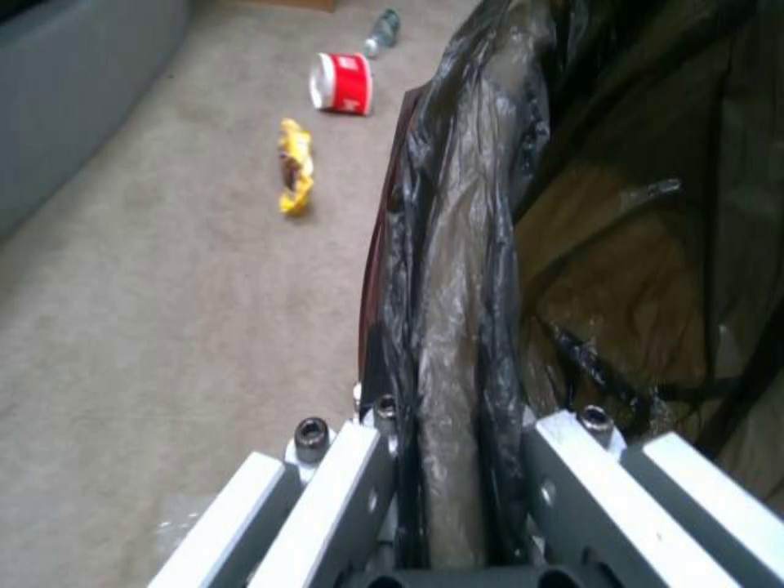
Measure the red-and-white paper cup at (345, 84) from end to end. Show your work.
Physical size ~ 14.1 cm
Edges: (309, 84), (371, 84)
Apparent size = 371 - 309 = 62 px
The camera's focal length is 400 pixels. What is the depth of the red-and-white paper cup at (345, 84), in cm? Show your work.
Distance = focal length * physical size / apparent size = 400 * 14.1 / 62 = 91.0 cm
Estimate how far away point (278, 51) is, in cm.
100.1
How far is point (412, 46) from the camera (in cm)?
112.1
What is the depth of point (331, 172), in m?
0.744
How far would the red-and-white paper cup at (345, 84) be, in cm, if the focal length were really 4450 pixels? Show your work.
Distance = focal length * physical size / apparent size = 4450 * 14.1 / 62 = 1012.0 cm
